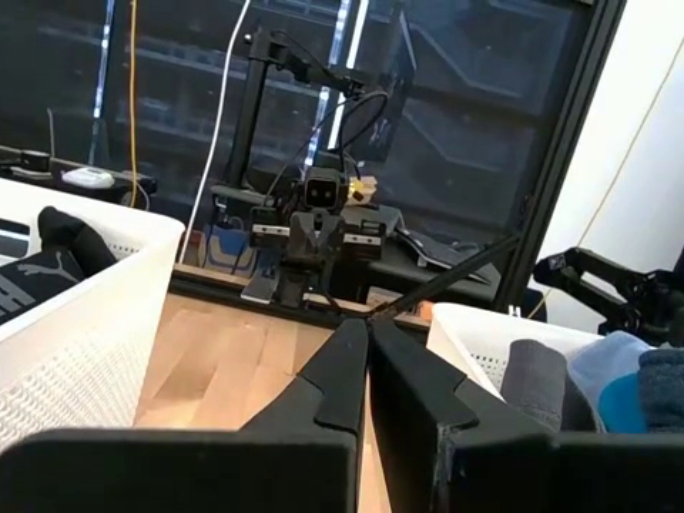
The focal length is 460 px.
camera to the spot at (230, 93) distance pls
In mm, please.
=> It's about 2917 millimeters away.
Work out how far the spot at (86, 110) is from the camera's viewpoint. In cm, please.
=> I'd say 290.9 centimeters.
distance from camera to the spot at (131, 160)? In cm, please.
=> The depth is 300.6 centimeters.
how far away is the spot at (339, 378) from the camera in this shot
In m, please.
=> The depth is 0.073 meters.
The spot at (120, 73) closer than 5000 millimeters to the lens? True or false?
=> true
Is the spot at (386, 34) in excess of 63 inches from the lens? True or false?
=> true
